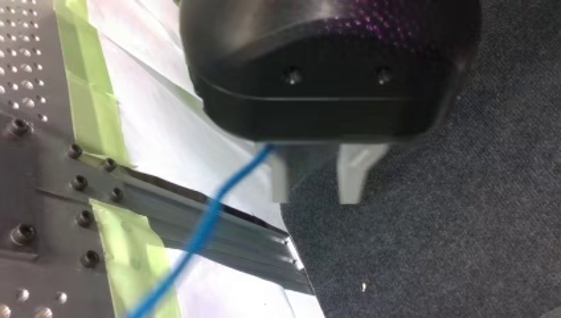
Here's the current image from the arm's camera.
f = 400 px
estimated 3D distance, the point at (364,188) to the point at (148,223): 321 millimeters.
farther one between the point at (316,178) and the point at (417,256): The point at (316,178).
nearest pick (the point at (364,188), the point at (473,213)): The point at (473,213).
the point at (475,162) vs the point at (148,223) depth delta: 178 millimeters.
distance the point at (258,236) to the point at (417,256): 196 millimeters.
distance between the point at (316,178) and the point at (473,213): 225 millimeters.
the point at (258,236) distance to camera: 491 millimeters.
